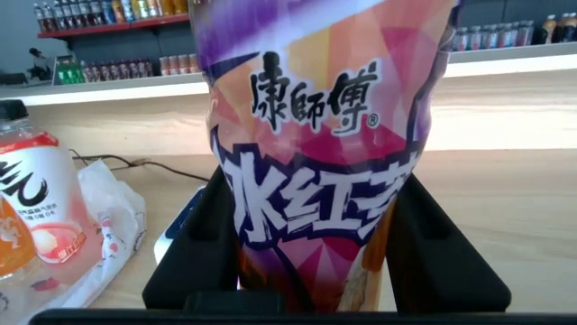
Depth reading at pixel (190, 112)? Tell me briefly.

It's 621 mm away.

Depth reading at pixel (18, 39)? Tell me briefly.

It's 2124 mm away.

Depth reading at pixel (30, 286)? Tell me briefly.

It's 350 mm away.

Depth reading at pixel (419, 198)? Tell me briefly.

It's 92 mm away.

